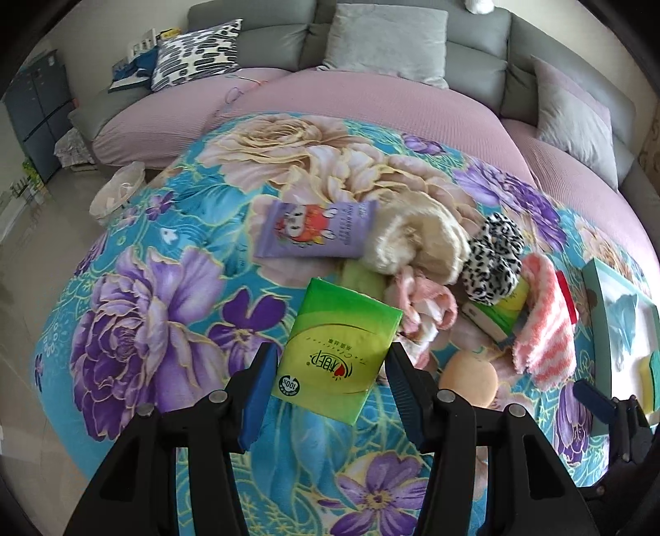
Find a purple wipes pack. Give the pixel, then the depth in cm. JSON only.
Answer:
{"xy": [314, 227], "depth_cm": 20.7}

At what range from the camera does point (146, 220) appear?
0.778 feet

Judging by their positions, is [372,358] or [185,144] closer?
[372,358]

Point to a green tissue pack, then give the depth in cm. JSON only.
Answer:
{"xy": [338, 346], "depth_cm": 11.4}

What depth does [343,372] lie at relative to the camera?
11.3cm

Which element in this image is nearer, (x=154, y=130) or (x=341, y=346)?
(x=341, y=346)

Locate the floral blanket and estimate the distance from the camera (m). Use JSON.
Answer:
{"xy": [165, 313], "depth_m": 0.187}

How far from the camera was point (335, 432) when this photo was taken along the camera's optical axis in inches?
5.89

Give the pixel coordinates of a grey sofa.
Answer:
(474, 54)

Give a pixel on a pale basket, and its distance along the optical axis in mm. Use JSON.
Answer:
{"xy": [120, 194], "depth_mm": 599}

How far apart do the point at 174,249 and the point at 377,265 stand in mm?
196

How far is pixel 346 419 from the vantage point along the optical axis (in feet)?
0.378

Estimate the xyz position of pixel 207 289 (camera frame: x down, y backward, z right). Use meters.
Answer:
(0.005, -0.202, -0.105)

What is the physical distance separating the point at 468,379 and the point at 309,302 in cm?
13.3

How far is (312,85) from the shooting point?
19.00 inches

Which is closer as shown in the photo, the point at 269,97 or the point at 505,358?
the point at 505,358

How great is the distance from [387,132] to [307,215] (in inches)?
10.19

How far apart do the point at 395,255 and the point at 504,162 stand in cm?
40.5

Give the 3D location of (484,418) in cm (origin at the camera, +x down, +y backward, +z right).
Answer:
(4.5, -6.4, 5.2)

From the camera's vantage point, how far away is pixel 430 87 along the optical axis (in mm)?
526

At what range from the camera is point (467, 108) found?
1.563 feet

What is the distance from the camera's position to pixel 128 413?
0.137 metres
